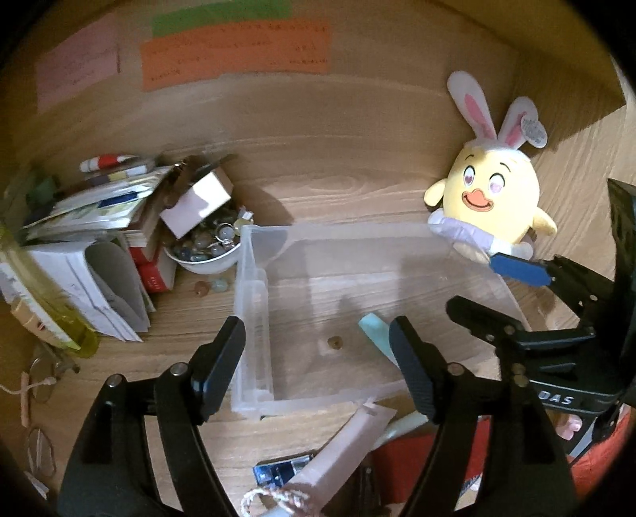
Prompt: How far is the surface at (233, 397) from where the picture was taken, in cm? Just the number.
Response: 11.8

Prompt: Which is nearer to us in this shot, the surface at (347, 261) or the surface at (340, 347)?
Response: surface at (340, 347)

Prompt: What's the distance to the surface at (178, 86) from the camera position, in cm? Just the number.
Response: 18.0

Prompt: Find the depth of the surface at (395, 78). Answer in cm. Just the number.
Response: 23.0

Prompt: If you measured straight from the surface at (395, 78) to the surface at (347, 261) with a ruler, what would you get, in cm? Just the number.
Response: 23.8

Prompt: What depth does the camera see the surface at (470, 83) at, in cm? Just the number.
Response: 21.6

